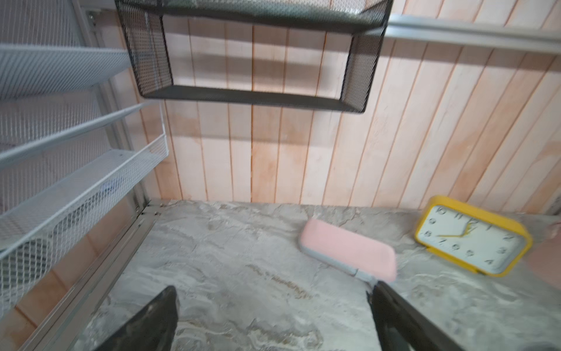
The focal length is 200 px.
Does pixel (x=383, y=165) appear closer to the camera than pixel (x=167, y=89) in this picture?
Answer: nope
what depth is pixel (x=393, y=243) at
Answer in a sentence.
Answer: The depth of pixel (x=393, y=243) is 16.8 inches.
is pixel (x=390, y=306) nearer to camera compared to pixel (x=453, y=293)
Answer: yep
Is the separation between pixel (x=492, y=264) and the camera under 30 inches?
Answer: yep
What distance is there between pixel (x=492, y=264) and pixel (x=393, y=243)? Answer in a sentence.
Answer: Taking depth into account, pixel (x=492, y=264) and pixel (x=393, y=243) are 6.5 inches apart.
Please report the distance between the lens and pixel (x=361, y=271). Answer in a sentence.
Answer: The scene depth at pixel (x=361, y=271) is 13.1 inches.
